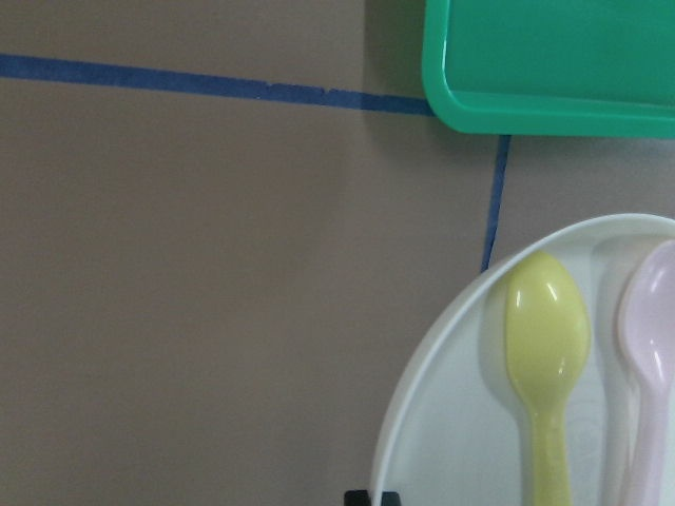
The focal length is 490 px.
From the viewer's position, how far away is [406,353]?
34.9 centimetres

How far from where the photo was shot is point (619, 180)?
1.276 ft

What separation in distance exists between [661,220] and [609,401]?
7.4cm

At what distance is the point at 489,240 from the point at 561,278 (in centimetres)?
17.9

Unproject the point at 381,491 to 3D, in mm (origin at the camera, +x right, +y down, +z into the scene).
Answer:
(13, 72, 149)

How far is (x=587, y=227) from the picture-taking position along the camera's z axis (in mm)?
176

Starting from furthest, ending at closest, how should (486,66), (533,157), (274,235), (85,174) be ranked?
(533,157) > (486,66) > (274,235) > (85,174)

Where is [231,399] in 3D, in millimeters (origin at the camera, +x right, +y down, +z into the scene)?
(-65, 88, 300)

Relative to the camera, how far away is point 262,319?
29.6 cm

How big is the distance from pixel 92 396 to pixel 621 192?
40.5 cm

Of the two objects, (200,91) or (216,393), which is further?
(216,393)

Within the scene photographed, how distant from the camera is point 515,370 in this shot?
0.585 feet

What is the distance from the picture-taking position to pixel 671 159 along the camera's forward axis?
0.405 metres

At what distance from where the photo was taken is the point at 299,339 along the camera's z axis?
0.310 m

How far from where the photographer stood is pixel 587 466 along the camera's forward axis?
0.194m

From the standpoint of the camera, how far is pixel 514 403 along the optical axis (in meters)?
0.182

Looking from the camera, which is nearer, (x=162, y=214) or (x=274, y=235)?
(x=162, y=214)

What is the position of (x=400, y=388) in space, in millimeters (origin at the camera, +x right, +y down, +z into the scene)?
(20, 43, 157)

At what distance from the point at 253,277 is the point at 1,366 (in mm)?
135

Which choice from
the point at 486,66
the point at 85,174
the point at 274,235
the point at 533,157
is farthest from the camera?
the point at 533,157

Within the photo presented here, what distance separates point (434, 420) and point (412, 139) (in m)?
0.192

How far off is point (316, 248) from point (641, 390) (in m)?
0.180

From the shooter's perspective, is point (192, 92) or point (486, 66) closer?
point (192, 92)
